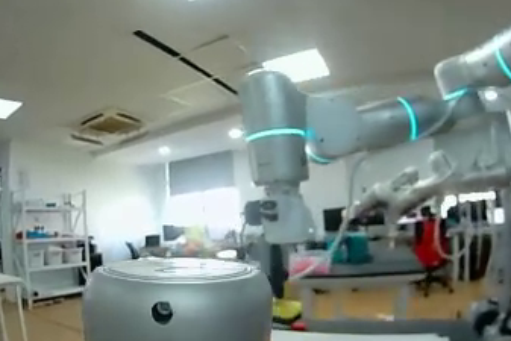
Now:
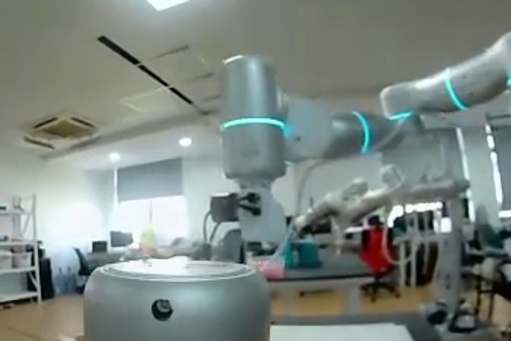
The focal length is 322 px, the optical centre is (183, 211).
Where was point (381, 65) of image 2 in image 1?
[426, 47]
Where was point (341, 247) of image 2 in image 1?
[395, 239]
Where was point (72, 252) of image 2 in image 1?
[123, 247]
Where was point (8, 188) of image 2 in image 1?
[57, 185]
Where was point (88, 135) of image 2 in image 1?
[136, 130]
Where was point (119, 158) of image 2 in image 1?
[169, 151]
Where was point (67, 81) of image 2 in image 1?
[108, 77]
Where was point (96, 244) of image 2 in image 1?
[149, 238]
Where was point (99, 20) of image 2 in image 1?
[131, 15]
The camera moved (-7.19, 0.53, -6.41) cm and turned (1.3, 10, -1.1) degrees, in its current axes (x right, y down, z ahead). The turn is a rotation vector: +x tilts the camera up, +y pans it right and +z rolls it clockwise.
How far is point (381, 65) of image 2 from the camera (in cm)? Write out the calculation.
Same point in image 1: (426, 47)
Lens distortion: too large to triangulate
Depth: about 269.3 cm
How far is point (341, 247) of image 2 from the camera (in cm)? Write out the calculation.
Same point in image 1: (395, 239)
Lens distortion: too large to triangulate
Depth: about 449.5 cm
